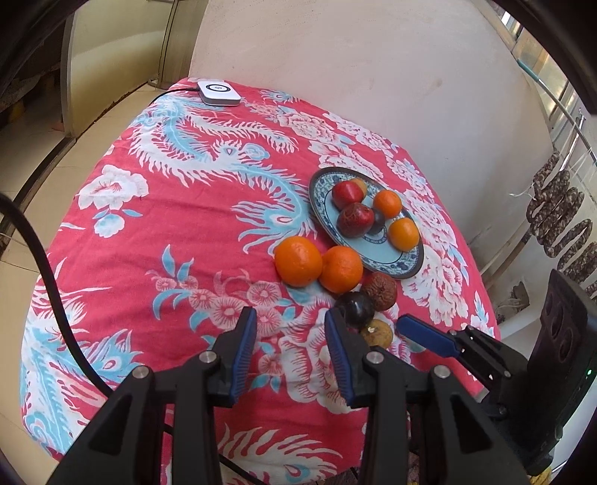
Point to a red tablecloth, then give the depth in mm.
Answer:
[156,238], 141 mm

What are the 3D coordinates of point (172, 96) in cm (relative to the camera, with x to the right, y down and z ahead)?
(-18.1, -24.9, 25.9)

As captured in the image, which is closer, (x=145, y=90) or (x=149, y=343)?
(x=149, y=343)

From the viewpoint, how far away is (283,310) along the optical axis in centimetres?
14.8

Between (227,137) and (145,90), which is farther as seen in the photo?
(145,90)

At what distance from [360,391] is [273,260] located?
0.115m

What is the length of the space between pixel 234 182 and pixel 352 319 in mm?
152

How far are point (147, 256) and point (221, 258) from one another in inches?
2.05

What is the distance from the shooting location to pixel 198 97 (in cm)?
28.2

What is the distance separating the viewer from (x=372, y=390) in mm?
64

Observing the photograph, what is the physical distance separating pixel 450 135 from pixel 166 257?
0.711 m

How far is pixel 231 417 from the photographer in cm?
9.9

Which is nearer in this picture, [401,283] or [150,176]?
[150,176]

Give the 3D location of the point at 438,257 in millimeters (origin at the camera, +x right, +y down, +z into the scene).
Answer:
(205, 3, 262)

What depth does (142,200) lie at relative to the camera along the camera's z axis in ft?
0.499

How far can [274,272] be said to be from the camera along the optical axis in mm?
160

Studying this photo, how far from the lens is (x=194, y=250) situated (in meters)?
0.148

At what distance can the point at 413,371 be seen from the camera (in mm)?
70
